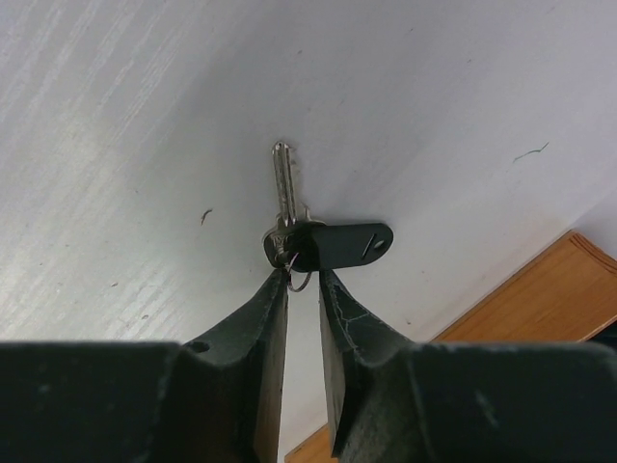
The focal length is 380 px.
Between point <47, 43> and point <408, 40>, the one lying at greater depth is point <408, 40>.
Point <80, 100> has a depth from the camera of 9 cm.
Between point <151, 156> and point <414, 377>, the lens is nearest to point <414, 377>.
In camera coordinates, point <14, 301> has a depth of 12 cm.
The distance from the camera to point <52, 93> is 8 cm.
Between point <408, 40> and point <52, 93>, the distance is 9 cm.
